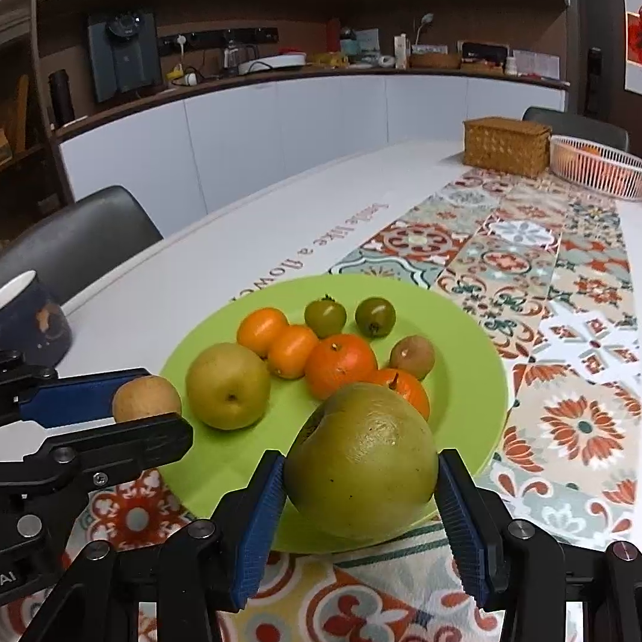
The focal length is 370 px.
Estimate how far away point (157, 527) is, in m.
0.166
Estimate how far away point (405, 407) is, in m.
0.108
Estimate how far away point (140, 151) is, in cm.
75.8
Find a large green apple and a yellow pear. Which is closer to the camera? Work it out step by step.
Large green apple: pixel (364, 458), depth ≈ 9.4 cm
Yellow pear: pixel (228, 385), depth ≈ 18.5 cm
Depths: 9.4 < 18.5
Answer: large green apple
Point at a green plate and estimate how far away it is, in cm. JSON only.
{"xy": [475, 377], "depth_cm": 21.1}
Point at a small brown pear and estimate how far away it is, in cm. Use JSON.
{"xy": [145, 398], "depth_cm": 11.4}
